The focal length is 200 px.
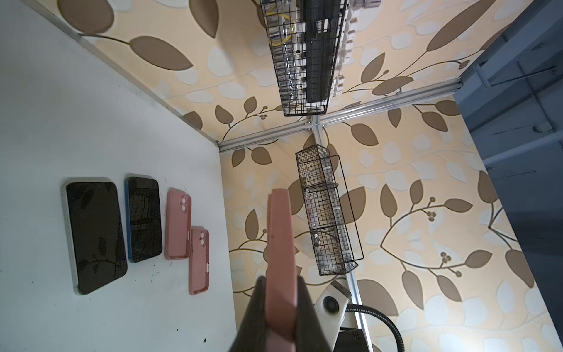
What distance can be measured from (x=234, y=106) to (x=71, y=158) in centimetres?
42.3

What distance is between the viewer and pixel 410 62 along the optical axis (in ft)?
1.945

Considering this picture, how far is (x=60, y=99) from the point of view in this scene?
0.290 metres

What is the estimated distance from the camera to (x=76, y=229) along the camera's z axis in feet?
0.886

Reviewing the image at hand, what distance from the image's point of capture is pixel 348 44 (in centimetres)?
27.5

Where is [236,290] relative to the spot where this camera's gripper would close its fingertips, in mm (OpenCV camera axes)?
(-166, 351, 644)

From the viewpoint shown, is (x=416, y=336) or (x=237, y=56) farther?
(x=416, y=336)

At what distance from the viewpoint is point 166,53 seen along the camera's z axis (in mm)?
422

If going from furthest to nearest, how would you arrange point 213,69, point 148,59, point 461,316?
point 461,316 > point 213,69 > point 148,59

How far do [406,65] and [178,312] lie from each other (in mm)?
867

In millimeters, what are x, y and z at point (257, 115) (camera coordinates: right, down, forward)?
(-84, -204, 702)

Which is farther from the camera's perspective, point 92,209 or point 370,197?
point 370,197

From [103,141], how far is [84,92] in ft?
0.252

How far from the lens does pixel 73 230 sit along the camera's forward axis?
266 millimetres

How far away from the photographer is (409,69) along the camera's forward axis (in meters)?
0.623

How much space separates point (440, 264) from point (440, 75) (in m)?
0.597

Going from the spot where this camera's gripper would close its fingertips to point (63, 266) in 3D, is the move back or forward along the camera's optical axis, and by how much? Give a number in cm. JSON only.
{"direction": "forward", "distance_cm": 16.1}

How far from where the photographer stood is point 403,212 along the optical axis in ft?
2.250

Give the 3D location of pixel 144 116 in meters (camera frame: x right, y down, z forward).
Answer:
(-0.309, -0.126, 0.442)

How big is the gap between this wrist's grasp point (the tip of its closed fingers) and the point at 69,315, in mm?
333

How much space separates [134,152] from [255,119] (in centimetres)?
41.3

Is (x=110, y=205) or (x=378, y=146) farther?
(x=378, y=146)

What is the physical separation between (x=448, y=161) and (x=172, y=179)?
2.928 ft

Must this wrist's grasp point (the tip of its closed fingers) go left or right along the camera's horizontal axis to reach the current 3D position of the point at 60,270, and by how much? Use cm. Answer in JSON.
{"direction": "left", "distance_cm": 28.3}

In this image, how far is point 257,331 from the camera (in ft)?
0.203

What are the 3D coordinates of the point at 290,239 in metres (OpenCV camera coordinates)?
(0.004, 0.024, 0.078)

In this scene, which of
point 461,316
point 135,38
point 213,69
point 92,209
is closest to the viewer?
point 92,209
